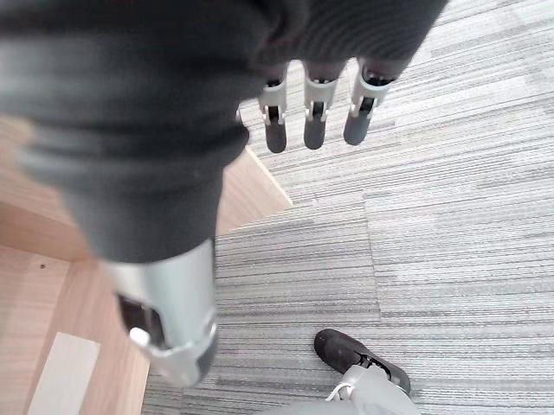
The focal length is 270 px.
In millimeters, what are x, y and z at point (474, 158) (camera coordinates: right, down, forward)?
(444, -131, 578)

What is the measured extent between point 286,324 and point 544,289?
45.0 centimetres

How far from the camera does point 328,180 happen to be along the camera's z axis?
0.682m

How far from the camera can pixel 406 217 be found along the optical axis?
0.576 meters

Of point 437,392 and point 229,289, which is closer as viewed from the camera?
point 437,392

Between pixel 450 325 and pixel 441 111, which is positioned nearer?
pixel 450 325

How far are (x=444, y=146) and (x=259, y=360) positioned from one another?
0.613 metres

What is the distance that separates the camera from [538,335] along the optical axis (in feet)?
1.419

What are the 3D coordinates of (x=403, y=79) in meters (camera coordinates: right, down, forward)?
(0.375, -0.381, 0.738)

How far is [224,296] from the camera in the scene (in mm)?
648

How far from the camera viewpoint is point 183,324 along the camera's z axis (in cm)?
7.3

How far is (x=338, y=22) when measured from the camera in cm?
6.6

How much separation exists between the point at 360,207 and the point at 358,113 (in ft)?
1.637

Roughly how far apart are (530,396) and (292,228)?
1.607 feet

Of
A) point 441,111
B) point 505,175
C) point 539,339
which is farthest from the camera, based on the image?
point 441,111

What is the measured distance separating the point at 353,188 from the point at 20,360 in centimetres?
71.6

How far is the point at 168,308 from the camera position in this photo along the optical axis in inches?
2.72

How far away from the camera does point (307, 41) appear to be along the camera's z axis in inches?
2.75

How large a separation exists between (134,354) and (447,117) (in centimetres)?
81.1

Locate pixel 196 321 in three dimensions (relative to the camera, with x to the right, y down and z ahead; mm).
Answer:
(-19, 28, 75)

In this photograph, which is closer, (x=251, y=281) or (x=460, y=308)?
(x=460, y=308)

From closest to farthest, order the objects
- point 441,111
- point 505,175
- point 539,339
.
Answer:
1. point 539,339
2. point 505,175
3. point 441,111

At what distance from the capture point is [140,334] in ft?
0.237
